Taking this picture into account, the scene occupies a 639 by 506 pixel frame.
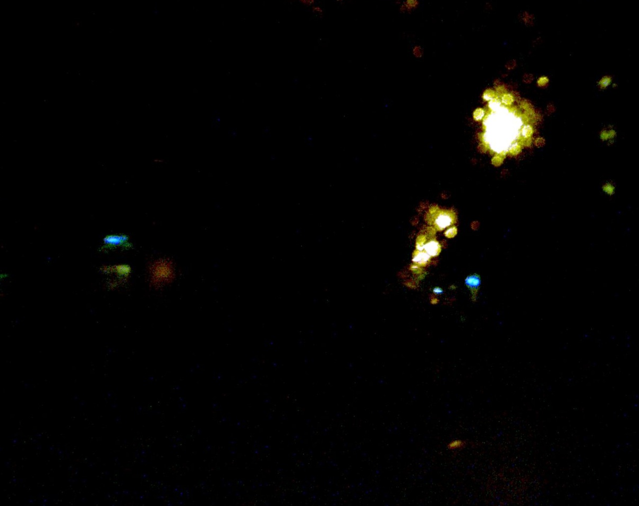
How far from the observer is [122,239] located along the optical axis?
1814cm

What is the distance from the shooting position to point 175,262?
60.3 feet

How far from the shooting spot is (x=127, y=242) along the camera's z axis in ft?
60.0

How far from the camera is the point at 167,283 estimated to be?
1824 centimetres
